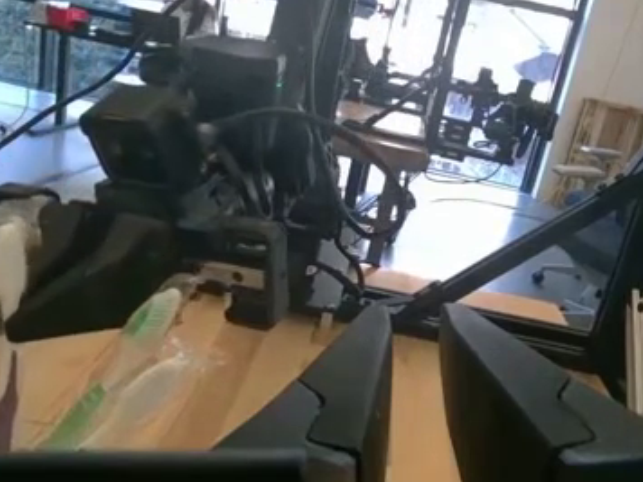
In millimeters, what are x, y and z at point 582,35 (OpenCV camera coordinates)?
(1897, -1497, 4047)

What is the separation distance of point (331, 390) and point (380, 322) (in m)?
0.027

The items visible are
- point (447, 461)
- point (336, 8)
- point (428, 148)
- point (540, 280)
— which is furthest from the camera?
point (540, 280)

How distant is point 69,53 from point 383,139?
11.242 feet

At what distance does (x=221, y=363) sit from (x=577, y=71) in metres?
4.324

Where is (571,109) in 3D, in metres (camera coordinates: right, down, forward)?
(1.881, -0.991, 4.221)

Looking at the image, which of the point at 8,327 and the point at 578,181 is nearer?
the point at 8,327

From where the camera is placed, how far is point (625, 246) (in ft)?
1.932

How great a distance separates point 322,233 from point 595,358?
13.02 inches

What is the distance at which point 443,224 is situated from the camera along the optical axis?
3.710 meters

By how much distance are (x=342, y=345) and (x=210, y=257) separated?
0.738ft

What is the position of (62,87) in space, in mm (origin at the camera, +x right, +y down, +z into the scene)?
(-1966, -1174, 4557)

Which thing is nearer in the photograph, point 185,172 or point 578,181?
point 185,172

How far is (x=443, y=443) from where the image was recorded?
1.575 ft

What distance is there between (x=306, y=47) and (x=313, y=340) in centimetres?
29.4

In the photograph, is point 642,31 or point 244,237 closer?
point 244,237

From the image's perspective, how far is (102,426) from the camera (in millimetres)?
253

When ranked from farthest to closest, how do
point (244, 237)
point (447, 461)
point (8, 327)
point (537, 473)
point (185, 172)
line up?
point (447, 461), point (185, 172), point (244, 237), point (8, 327), point (537, 473)

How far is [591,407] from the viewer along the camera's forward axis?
0.065 meters

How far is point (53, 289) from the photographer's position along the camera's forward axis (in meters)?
0.270

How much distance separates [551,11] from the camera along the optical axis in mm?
4214

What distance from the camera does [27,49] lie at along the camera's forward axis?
457.0cm

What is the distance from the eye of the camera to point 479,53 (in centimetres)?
438.1
